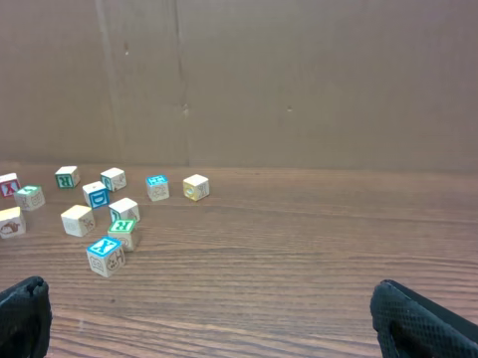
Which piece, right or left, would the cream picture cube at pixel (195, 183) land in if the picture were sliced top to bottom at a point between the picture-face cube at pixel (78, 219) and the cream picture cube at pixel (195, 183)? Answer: right
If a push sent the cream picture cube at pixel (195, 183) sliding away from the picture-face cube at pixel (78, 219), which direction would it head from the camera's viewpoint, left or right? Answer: right
